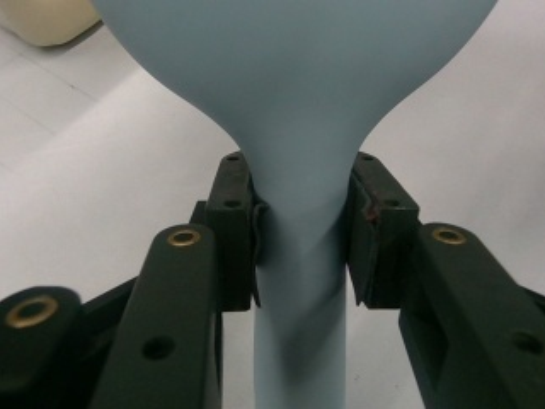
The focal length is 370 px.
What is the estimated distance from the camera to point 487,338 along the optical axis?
0.164 ft

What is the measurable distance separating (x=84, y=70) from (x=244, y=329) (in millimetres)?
189

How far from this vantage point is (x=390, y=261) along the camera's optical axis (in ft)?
0.263

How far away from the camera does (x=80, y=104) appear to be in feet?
0.722

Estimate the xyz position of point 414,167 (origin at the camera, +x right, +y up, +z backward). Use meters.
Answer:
(0.077, 0.020, -0.198)

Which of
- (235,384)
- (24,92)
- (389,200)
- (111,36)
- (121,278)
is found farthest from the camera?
(111,36)

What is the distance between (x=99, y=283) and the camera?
0.172 metres

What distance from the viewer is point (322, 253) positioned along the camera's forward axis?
0.299 feet

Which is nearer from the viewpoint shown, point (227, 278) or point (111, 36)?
point (227, 278)

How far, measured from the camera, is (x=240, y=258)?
83 millimetres

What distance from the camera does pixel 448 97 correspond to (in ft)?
0.718

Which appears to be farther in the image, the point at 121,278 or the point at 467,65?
the point at 467,65

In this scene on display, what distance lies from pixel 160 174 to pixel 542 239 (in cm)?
19.7

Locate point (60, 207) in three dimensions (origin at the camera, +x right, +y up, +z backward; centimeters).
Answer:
(-10.9, -0.1, -19.0)

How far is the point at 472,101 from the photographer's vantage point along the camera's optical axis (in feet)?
0.715

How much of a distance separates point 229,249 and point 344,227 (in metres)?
0.031

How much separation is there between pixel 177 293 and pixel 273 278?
3.8 cm

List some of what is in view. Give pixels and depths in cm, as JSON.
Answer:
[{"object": "hairbrush", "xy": [300, 103], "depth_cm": 7.9}, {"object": "cup", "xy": [36, 21], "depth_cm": 21.6}]
